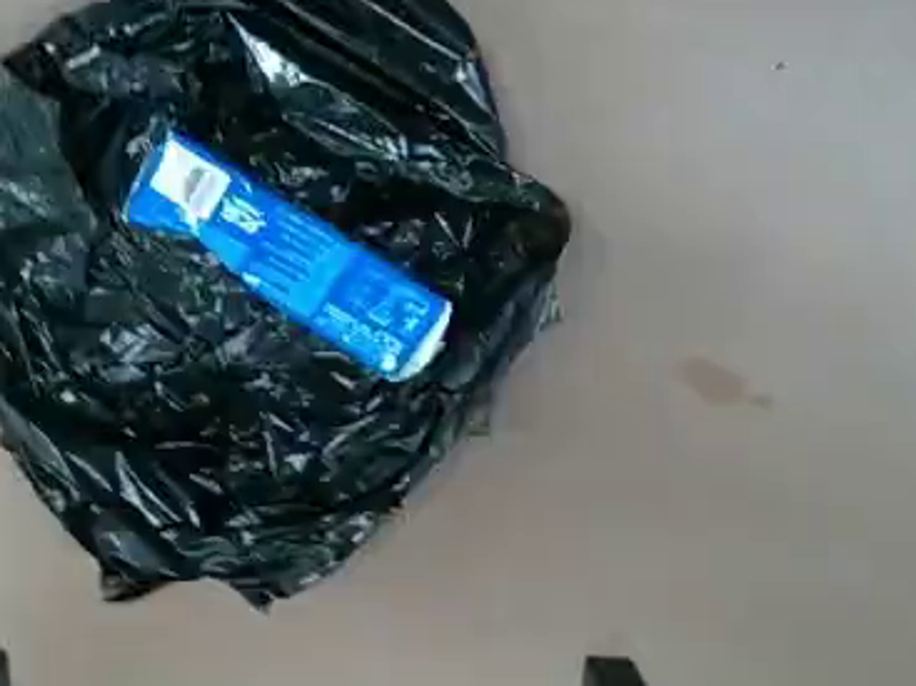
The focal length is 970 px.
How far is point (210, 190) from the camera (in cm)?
49.8
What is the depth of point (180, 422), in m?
0.609
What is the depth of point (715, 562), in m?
0.662
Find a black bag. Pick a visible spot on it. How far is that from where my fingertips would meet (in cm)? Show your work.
Where the fingertips would meet: pixel (302, 669), depth ≈ 15.6 cm
Black bag: pixel (188, 405), depth ≈ 60.6 cm
Forward = object depth - fingertip depth = 60.6 - 15.6 = 45.0 cm
Right of the fingertips ≈ -9.5 cm
Down from the fingertips ≈ -2.0 cm
Total distance = √(forward² + right² + down²) = √(45.0² + (-9.5)² + (-2.0)²) = 46.0 cm
